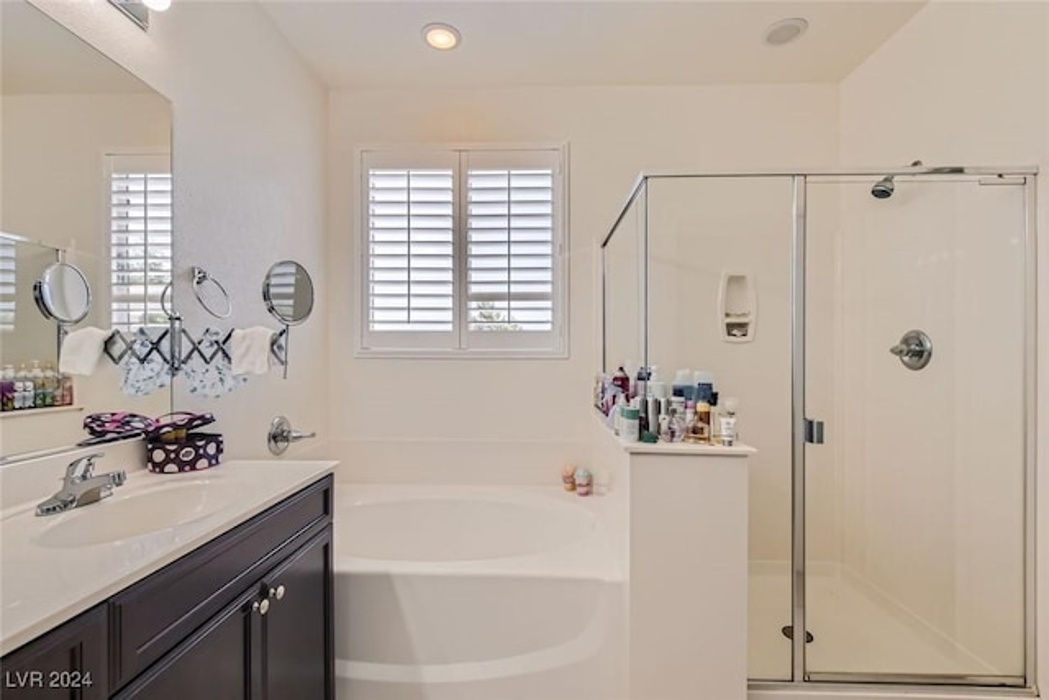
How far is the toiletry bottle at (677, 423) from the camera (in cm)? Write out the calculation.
Edges: (677, 409), (677, 442)
Physical span ≈ 10.6 cm
Apparent span = 442 − 409 = 33 px
Focal length ≈ 460 px
Distance from the camera = focal length × physical span / apparent span = 460 × 10.6 / 33 = 147.8 cm
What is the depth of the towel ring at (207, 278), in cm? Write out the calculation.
Edges: (192, 268), (230, 316)
Physical span ≈ 21.6 cm
Apparent span = √((230 − 192)² + (316 − 268)²) = 61 px
Distance from the camera = focal length × physical span / apparent span = 460 × 21.6 / 61 = 162.9 cm
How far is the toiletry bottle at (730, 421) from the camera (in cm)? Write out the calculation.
Edges: (729, 397), (728, 446)
Physical span ≈ 15.1 cm
Apparent span = √((729 − 728)² + (446 − 397)²) = 49 px
Distance from the camera = focal length × physical span / apparent span = 460 × 15.1 / 49 = 141.8 cm
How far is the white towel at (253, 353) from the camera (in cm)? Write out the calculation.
Edges: (250, 327), (250, 375)
Physical span ≈ 18.1 cm
Apparent span = 375 − 327 = 48 px
Distance from the camera = focal length × physical span / apparent span = 460 × 18.1 / 48 = 173.5 cm
